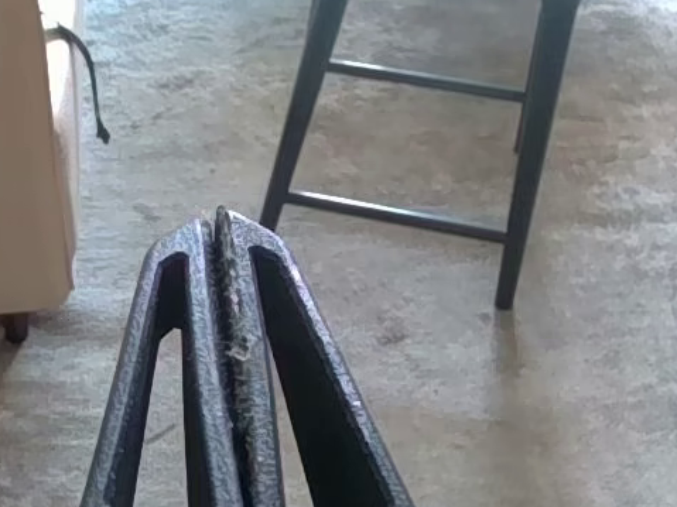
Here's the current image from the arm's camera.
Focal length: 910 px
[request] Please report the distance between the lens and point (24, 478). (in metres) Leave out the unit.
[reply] 1.13
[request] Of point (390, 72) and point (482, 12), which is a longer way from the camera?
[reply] point (482, 12)
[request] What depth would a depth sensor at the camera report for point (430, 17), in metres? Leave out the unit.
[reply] 1.95
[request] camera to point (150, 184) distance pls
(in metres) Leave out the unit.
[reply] 1.52
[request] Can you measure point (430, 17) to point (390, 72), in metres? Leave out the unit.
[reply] 0.41
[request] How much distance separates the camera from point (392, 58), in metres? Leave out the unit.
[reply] 1.84
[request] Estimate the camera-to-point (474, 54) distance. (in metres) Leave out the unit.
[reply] 1.88
